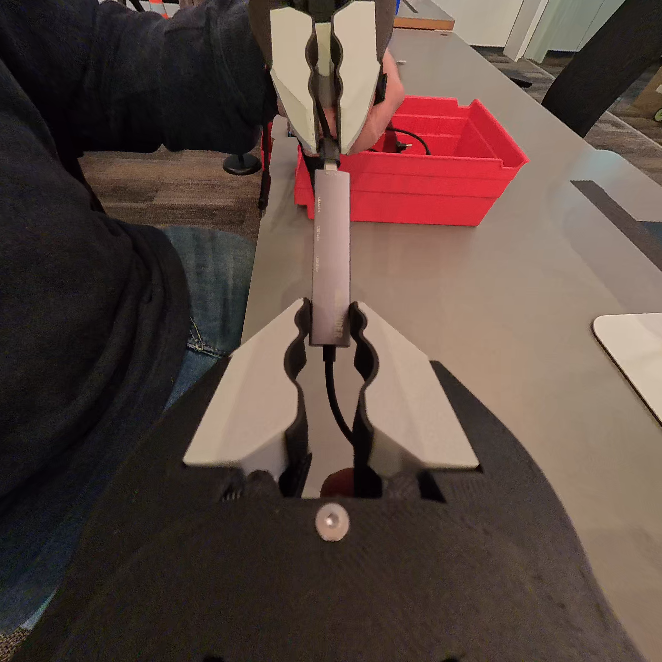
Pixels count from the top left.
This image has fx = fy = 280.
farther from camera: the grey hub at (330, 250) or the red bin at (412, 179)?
The red bin.
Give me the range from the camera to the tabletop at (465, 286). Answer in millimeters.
360 mm.
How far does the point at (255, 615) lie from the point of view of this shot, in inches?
1.6 in.
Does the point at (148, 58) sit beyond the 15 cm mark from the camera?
Yes.
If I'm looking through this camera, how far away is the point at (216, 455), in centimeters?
6.4 cm.
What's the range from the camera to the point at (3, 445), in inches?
7.3 in.
